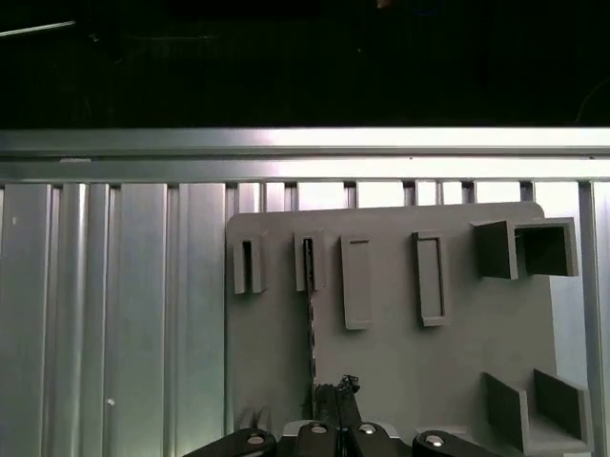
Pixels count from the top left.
Is the surface at (491,37) or is the surface at (218,157) the farther one from the camera?
surface at (491,37)
Could you work out the distance between the surface at (150,222) and the surface at (485,49), in cm? Number only.
114.6
What's the camera depth reading for the surface at (501,61), in cm? Number only.
106.0
Need the closer of the surface at (159,67) and the surface at (150,222) to the camera.
surface at (150,222)
